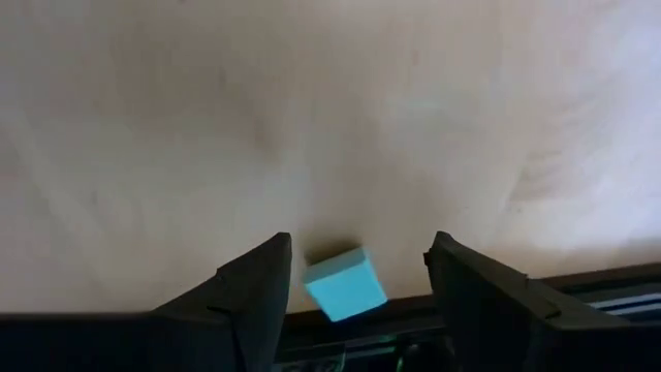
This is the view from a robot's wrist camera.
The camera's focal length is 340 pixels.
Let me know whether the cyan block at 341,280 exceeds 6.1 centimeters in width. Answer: no
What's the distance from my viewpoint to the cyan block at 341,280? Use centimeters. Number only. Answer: 15.2
